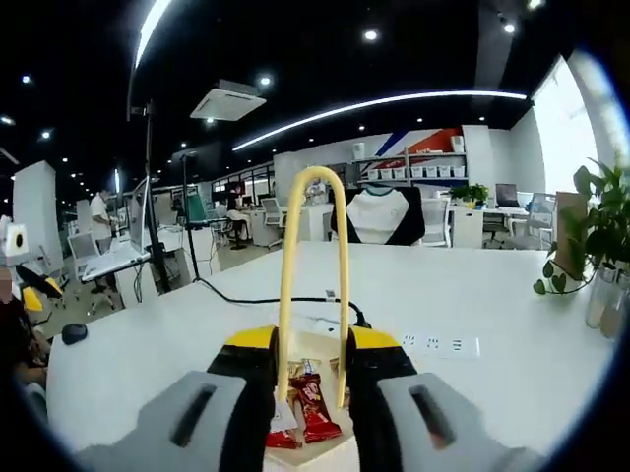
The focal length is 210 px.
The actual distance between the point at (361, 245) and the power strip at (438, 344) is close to 65.8 cm.
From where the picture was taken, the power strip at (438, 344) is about 24.4 cm away.
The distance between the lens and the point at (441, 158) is 367.7 cm.
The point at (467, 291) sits 36.9 cm from the camera.
